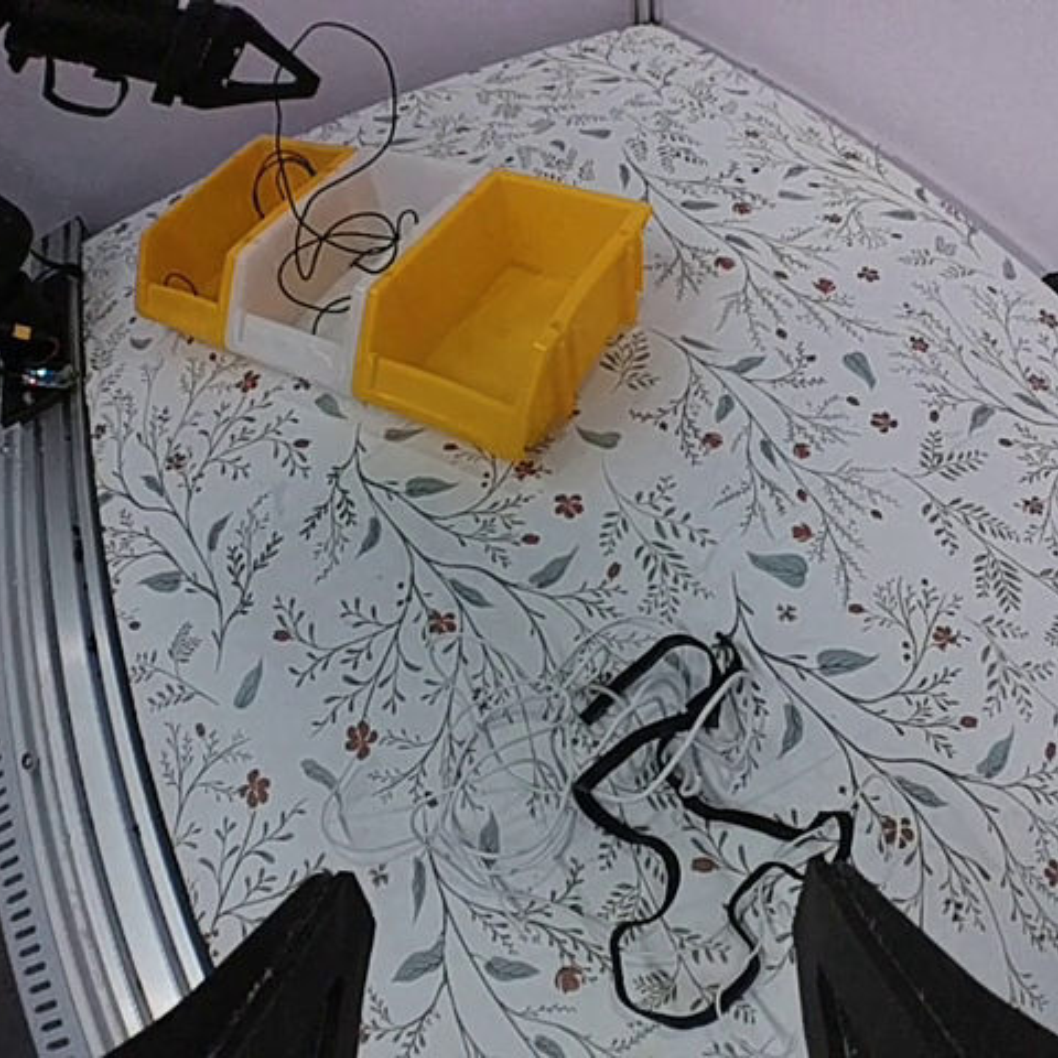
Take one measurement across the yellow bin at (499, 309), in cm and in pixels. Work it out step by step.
Physical span: about 13.6 cm
Edge pixels: (399, 260), (605, 344)
Span in pixels = sqrt((605 - 399)^2 + (344 - 260)^2) = 222 px
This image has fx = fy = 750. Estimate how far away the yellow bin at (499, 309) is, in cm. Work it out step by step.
Distance from the camera = focal length * physical span / span in pixels = 750 * 13.6 / 222 = 45.9 cm
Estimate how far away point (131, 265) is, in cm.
60.0
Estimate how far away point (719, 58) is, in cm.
70.7
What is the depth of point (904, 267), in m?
0.506
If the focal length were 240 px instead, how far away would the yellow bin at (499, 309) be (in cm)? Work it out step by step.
Distance from the camera = focal length * physical span / span in pixels = 240 * 13.6 / 222 = 14.7 cm
